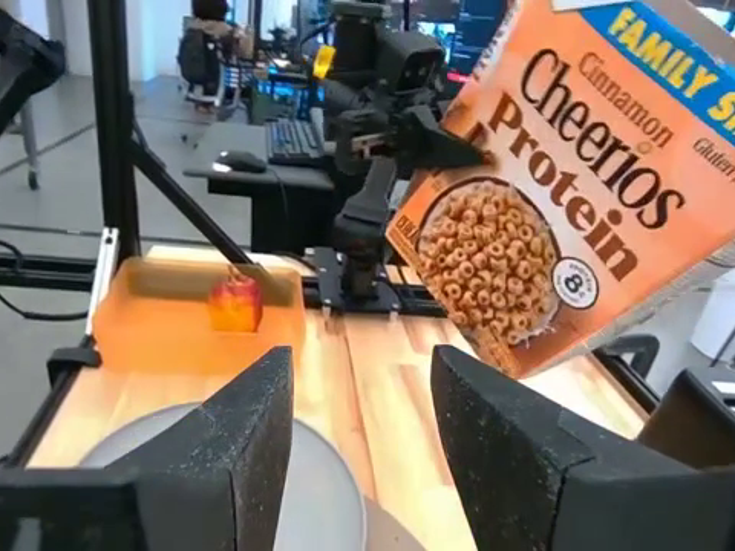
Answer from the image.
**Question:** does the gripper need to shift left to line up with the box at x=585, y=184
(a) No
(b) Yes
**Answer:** (a) No

